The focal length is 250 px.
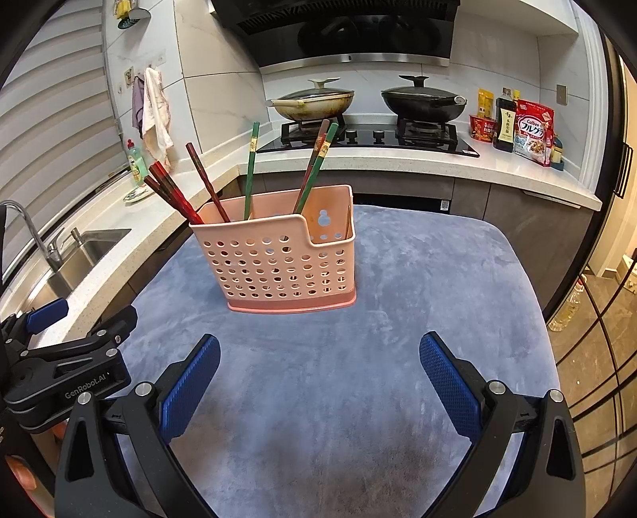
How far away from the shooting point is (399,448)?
0.186m

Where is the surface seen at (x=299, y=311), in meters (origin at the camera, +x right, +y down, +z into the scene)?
(-0.028, 0.058, 0.329)

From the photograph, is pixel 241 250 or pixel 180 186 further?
pixel 180 186

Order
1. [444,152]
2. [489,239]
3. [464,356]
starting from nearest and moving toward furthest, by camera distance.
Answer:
[464,356]
[489,239]
[444,152]

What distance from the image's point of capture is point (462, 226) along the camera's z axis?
441mm

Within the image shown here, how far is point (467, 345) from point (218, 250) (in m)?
0.324

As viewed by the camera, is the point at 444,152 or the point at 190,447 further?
the point at 444,152

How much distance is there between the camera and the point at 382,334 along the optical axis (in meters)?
0.290

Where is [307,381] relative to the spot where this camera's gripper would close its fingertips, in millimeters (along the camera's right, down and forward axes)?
(-15, 90, 127)

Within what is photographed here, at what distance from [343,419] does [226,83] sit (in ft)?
3.722

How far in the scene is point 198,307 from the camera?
35.3 cm

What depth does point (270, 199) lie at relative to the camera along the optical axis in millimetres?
291

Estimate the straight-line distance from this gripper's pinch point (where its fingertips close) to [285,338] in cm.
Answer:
18.6

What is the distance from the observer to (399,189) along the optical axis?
2.213 feet

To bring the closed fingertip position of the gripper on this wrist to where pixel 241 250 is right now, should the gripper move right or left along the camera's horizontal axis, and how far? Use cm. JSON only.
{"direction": "left", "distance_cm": 8.9}

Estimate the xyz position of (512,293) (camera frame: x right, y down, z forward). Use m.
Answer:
(0.300, 0.041, 0.299)

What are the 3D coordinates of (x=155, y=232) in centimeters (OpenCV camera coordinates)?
(-37.2, -8.0, 46.6)

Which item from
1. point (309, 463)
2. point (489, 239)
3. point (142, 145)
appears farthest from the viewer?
point (142, 145)

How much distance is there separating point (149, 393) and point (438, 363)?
0.118m

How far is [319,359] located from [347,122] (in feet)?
3.728

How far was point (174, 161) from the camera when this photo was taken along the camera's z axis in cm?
77.2

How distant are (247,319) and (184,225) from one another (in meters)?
0.378

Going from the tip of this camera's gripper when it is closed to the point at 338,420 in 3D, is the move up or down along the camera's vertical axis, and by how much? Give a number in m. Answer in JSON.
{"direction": "down", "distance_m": 0.120}

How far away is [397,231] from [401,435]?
34.8 cm

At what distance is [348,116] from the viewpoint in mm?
1041

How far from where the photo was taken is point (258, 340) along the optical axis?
0.302 m

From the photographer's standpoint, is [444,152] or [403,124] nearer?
[444,152]
